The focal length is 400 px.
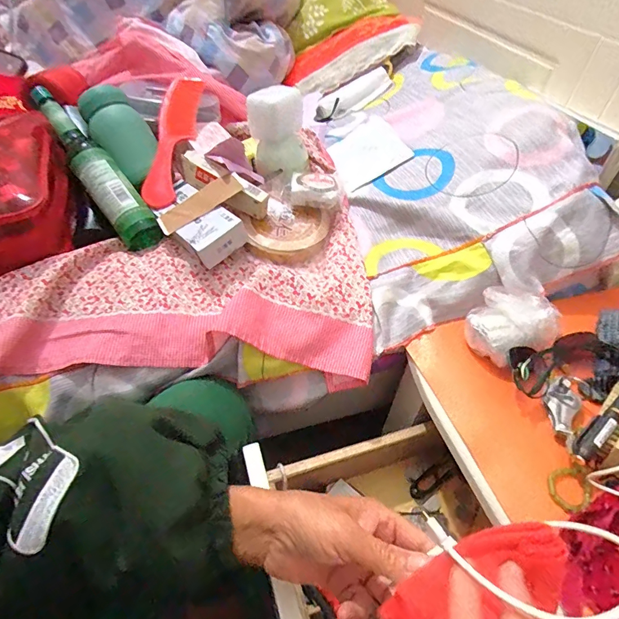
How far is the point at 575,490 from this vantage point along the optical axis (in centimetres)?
34.3

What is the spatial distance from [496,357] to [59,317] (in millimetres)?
462

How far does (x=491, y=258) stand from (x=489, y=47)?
1.521ft

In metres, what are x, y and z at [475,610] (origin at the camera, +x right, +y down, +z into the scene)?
(0.090, 0.163, 0.220)

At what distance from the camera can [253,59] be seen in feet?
2.202

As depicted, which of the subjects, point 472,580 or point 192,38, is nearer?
point 472,580

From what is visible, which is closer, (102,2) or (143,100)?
(143,100)

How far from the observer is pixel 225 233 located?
1.488ft

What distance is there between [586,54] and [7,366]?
0.815 m

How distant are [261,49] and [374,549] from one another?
0.726 metres

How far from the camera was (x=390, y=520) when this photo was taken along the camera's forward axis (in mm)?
294

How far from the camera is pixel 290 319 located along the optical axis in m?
0.443

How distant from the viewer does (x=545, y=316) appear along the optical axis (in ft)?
1.384

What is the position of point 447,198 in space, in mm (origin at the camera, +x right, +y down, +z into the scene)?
(182, -146, 533)

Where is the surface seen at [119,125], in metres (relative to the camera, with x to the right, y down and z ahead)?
(-0.276, -0.266, 0.584)

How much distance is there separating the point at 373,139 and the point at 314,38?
0.375 m

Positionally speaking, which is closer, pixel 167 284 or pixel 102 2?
pixel 167 284

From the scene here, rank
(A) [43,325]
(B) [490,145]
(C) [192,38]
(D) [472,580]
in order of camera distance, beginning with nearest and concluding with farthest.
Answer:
(D) [472,580] → (A) [43,325] → (B) [490,145] → (C) [192,38]

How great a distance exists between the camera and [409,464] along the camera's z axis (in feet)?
1.654

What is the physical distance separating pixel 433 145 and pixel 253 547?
0.550m

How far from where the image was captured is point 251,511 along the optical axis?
0.939 feet

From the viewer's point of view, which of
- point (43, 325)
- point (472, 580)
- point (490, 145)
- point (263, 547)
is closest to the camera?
point (472, 580)

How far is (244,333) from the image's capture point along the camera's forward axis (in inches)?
16.09
